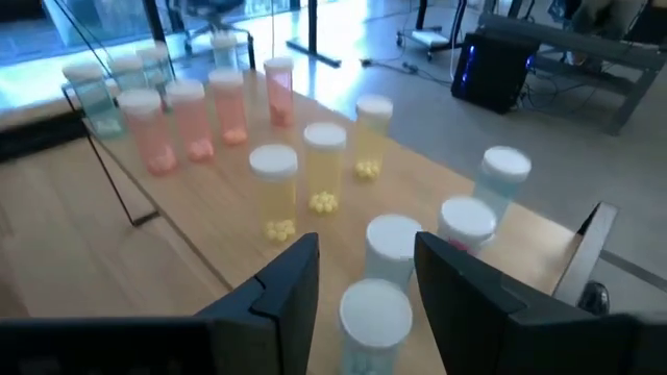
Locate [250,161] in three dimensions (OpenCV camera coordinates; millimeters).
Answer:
(-48, -14, 183)

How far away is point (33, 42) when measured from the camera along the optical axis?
112.56 inches

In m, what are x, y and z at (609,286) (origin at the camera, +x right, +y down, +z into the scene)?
(1.129, 0.415, 1.400)

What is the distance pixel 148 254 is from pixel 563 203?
78.48 inches

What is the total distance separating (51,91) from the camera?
7.819ft

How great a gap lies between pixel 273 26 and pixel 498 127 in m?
2.440

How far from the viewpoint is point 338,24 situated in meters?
3.908

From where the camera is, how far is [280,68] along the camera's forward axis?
0.954ft

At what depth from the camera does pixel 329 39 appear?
139.14 inches

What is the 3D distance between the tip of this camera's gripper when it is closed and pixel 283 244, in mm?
121

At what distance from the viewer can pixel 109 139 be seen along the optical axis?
11.75 inches

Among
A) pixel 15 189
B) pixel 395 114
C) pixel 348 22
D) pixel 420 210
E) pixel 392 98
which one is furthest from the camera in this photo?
pixel 348 22

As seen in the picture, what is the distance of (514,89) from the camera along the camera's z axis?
2.423 meters

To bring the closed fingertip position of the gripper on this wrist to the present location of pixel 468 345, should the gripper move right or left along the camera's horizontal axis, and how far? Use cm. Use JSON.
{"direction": "right", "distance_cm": 1.7}

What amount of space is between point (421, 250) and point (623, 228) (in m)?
2.106

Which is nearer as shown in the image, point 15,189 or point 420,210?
point 420,210

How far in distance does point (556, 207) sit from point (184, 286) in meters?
1.920

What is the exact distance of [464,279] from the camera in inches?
2.86

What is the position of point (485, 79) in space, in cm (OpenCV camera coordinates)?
(108.9, -81.0, 251.5)

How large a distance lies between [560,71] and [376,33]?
6.320 ft

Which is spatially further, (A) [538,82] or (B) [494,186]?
(A) [538,82]

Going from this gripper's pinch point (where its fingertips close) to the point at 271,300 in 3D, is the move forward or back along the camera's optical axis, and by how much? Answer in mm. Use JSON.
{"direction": "back", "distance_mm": 45}

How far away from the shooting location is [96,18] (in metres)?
2.854

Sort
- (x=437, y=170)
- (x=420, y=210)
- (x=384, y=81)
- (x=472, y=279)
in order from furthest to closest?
(x=384, y=81) → (x=437, y=170) → (x=420, y=210) → (x=472, y=279)

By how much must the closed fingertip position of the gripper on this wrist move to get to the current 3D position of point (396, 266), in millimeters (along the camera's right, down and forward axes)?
(13, 14, 32)

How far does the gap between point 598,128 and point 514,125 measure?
63.1 cm

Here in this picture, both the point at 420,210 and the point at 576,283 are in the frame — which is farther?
the point at 420,210
